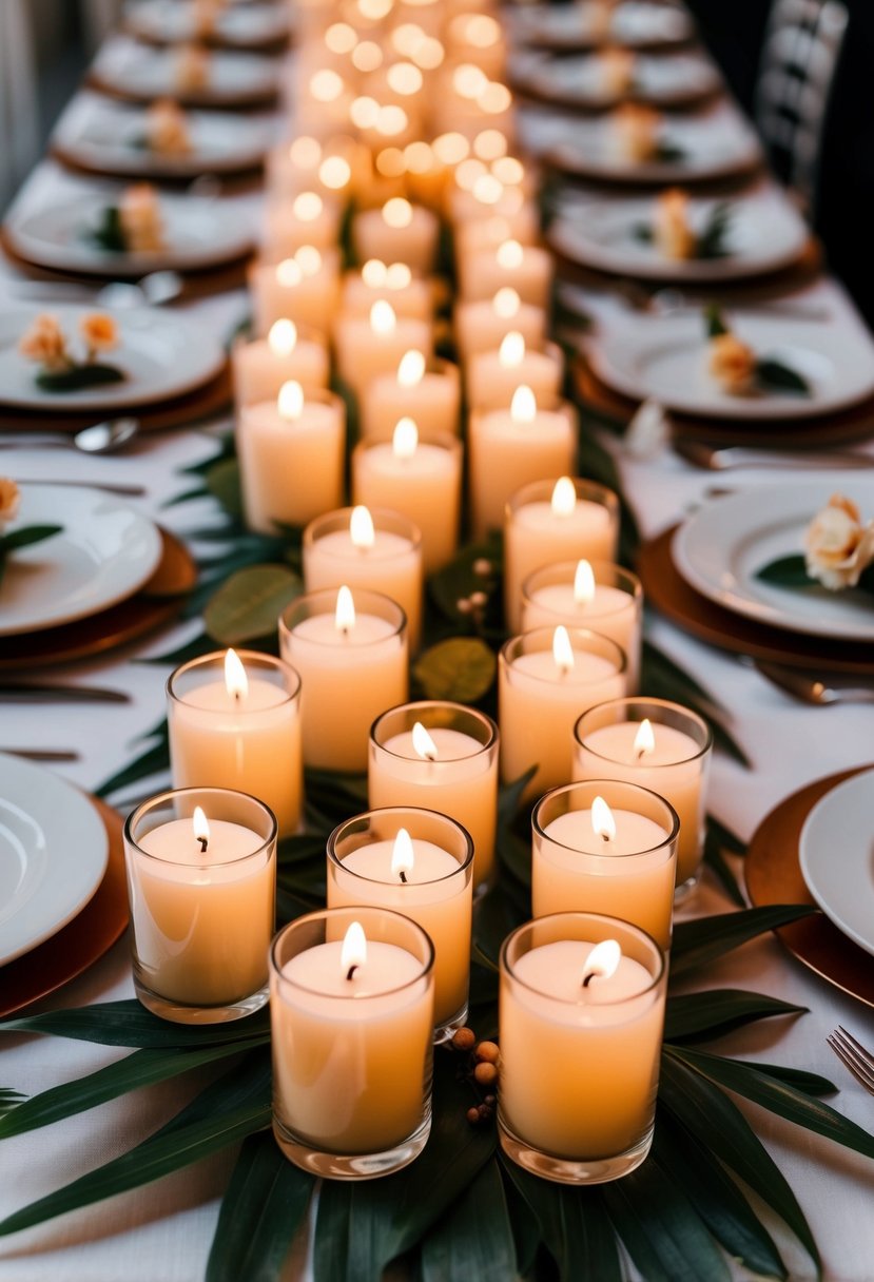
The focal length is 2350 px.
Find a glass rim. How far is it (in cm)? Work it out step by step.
Pixel: (358, 912)
Edge pixels: (268, 954), (434, 951)
Span in pixels = sqrt((434 - 268)**2 + (954 - 951)**2) = 166 px
Actual span ~ 6.4 cm
Distance = focal length * actual span / span in pixels = 2350 * 6.4 / 166 = 90.6 cm
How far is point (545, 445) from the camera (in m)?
1.366
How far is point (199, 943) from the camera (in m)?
0.966
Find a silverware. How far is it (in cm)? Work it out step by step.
Pixel: (764, 458)
Edge pixels: (674, 450), (872, 461)
Span in pixels = sqrt((872 - 674)**2 + (461 - 450)**2) = 198 px
Actual span ~ 12.7 cm
Distance = focal length * actual span / span in pixels = 2350 * 12.7 / 198 = 150.7 cm
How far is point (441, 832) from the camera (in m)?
0.980
